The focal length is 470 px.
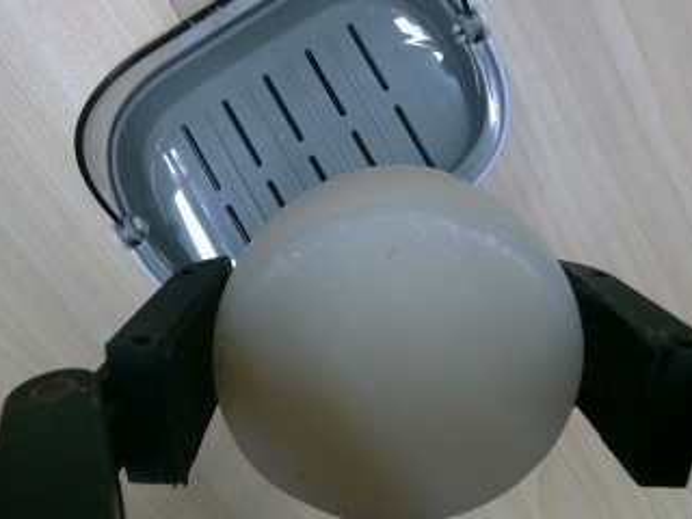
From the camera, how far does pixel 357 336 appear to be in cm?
7.4

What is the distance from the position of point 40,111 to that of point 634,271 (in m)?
0.26

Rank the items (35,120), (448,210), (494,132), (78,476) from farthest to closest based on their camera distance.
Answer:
(35,120)
(494,132)
(448,210)
(78,476)

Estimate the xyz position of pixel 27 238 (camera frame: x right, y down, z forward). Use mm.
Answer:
(-134, -9, 197)

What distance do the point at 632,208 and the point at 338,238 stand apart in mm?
185

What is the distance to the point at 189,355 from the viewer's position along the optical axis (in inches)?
2.90

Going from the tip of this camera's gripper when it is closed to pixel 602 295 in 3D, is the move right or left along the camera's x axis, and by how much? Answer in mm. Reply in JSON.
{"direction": "right", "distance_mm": 35}

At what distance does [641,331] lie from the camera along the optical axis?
7.0cm

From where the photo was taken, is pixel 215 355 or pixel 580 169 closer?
pixel 215 355

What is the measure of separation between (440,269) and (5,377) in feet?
0.73

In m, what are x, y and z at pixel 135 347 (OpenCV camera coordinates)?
(-0.029, 0.012, 0.066)

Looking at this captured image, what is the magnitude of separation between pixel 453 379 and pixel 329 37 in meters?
0.13

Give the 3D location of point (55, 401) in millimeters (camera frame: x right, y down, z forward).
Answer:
(-39, 19, 62)

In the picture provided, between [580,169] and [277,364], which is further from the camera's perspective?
[580,169]

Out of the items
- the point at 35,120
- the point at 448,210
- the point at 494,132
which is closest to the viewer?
the point at 448,210

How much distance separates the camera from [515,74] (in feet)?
0.62

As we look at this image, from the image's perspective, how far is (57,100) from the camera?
18.6cm

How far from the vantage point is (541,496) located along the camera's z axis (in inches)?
9.38

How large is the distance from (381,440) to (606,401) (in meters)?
0.04

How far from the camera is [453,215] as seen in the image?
72 mm

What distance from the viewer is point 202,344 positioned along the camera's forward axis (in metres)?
0.08

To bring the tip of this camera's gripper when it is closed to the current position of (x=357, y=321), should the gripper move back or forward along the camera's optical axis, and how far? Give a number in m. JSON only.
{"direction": "back", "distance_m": 0.039}

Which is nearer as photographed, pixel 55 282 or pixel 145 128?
pixel 145 128

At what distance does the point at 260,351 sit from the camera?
0.253 feet

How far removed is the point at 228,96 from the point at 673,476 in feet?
0.52

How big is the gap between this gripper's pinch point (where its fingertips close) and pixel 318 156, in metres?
0.08

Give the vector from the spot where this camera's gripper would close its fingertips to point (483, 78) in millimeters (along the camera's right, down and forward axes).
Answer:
(34, -63, 33)
